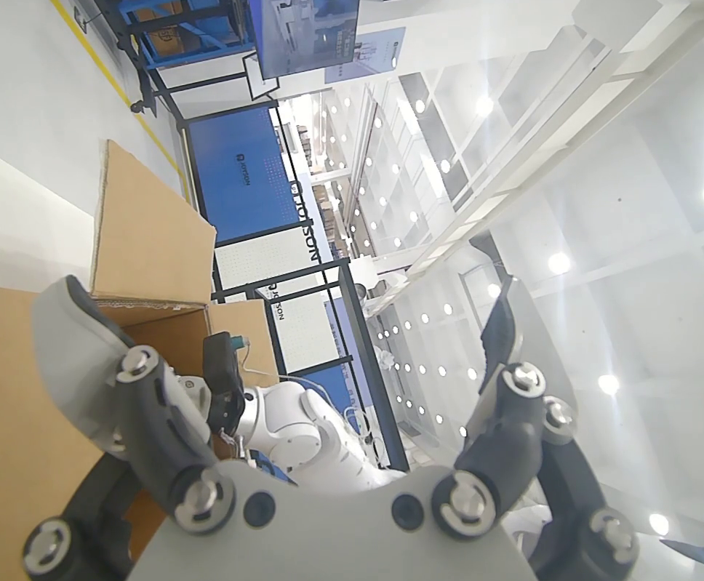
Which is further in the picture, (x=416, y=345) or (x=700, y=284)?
(x=416, y=345)

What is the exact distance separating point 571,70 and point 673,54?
112.9 centimetres

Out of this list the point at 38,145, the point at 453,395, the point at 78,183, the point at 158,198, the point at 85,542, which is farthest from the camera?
the point at 453,395

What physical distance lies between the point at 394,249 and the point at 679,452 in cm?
483.9

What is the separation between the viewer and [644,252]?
4.204m

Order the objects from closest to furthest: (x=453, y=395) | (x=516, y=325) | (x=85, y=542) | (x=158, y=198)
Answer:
(x=85, y=542)
(x=516, y=325)
(x=158, y=198)
(x=453, y=395)

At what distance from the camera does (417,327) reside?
7239 millimetres

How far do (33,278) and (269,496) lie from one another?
1.547ft

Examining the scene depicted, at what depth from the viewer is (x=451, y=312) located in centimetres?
664.9

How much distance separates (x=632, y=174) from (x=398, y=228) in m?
3.464

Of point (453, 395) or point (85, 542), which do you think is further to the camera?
point (453, 395)

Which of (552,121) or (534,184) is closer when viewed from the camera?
(552,121)

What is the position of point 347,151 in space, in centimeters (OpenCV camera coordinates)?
(-7.7, -237.3, 580.4)

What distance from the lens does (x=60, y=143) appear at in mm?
1366

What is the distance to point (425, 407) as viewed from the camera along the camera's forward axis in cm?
703.9

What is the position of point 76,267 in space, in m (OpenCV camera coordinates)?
(-0.384, -0.031, 0.456)

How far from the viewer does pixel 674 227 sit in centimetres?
401.9

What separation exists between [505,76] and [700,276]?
3374mm

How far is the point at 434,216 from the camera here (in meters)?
6.148

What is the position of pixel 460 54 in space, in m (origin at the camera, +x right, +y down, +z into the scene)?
(1.205, -2.610, 3.663)

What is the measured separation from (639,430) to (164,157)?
621.4 cm

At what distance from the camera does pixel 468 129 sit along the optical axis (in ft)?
17.239

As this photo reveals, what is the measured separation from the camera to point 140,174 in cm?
28.1
